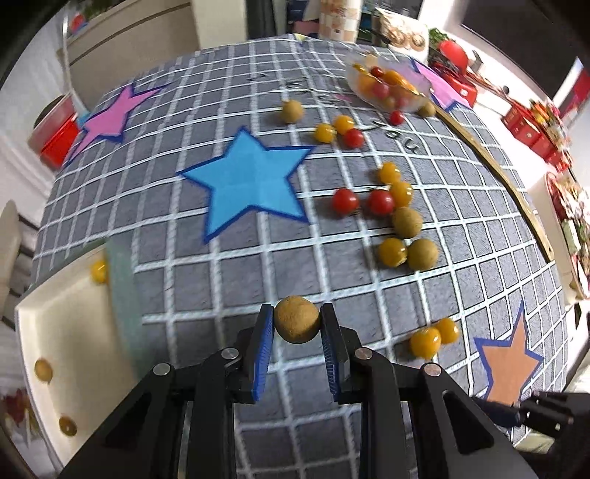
Q1. From the camera, how far is the point at [281, 235]?
A1. 6.8 inches.

Q2. Work out how far the point at [426, 137] is from the camera's viewpoint.
A2. 9.0 inches.

Q3. How far into the scene is the point at [428, 84], counting from the camera?
A3. 8.4 inches.

Q4. Check whether the distance from the camera to the point at [262, 86] is below 20 inches. (Y/N)
A4. Y.

Q5. Does the point at [203, 151] fall at a range of less than 4 inches from the camera? (Y/N)
A5. N.

Q6. Check whether the distance from the camera to the point at [345, 290] exceeds 10 inches. (Y/N)
A6. N.

